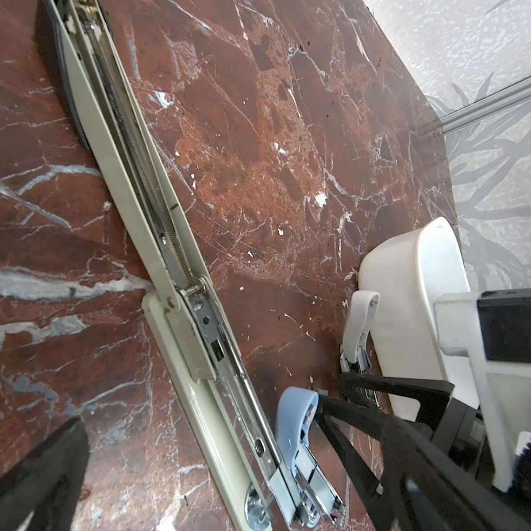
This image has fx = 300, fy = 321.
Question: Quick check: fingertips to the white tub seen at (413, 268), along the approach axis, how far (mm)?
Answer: Approximately 171 mm

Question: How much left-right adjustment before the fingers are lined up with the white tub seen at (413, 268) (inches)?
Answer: Right: 6 in

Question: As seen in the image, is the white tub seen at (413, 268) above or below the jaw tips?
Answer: Above

